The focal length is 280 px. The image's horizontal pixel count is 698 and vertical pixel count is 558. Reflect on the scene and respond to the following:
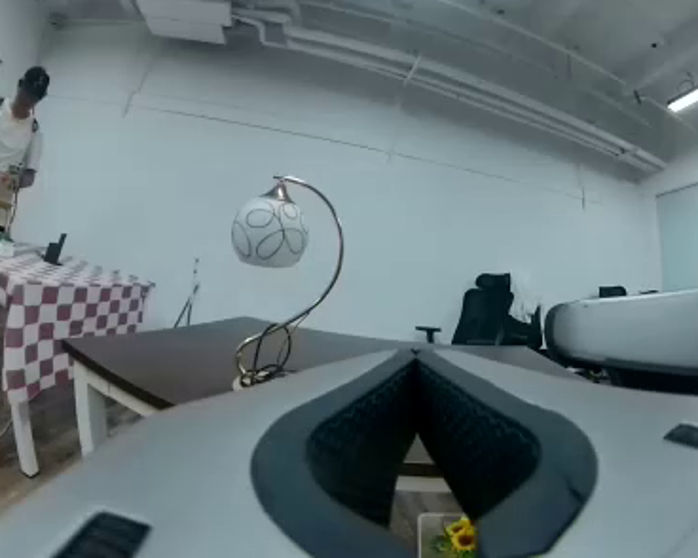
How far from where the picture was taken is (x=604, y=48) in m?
1.60

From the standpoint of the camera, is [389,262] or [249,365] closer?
[249,365]

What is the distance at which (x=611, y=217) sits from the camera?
99.92 inches

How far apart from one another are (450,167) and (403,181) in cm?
49.7

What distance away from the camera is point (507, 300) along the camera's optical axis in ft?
7.20

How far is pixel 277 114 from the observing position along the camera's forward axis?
2.24 metres

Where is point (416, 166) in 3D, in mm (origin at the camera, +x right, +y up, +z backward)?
(577, 991, -2341)

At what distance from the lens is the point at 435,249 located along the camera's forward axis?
238.2 cm

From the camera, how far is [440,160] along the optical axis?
7.735ft

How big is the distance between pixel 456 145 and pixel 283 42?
1.81 m

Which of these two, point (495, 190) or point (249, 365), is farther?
point (495, 190)

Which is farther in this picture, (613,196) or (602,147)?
(613,196)

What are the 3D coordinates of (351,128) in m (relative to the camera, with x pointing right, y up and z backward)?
(-0.019, 1.303, -2.286)

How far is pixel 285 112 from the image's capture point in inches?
88.25

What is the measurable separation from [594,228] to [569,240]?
48.2 cm

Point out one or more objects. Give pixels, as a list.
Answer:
- person (2, 162)

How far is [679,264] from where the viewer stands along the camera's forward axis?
209.3 cm

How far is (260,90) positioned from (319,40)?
765 millimetres
